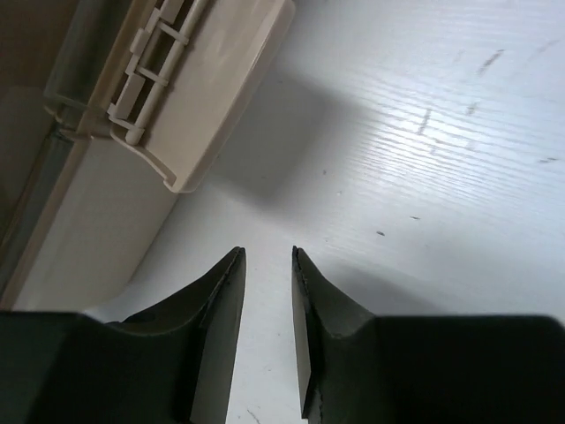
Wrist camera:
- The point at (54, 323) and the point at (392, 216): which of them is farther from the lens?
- the point at (392, 216)
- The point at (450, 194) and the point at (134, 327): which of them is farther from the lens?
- the point at (450, 194)
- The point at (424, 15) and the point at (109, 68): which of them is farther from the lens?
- the point at (424, 15)
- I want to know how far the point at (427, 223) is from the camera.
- 19.5 centimeters
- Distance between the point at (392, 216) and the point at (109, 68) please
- 16.3 centimeters
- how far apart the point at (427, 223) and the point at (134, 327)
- 17.1 centimeters
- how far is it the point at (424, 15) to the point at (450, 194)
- 10.2 centimeters
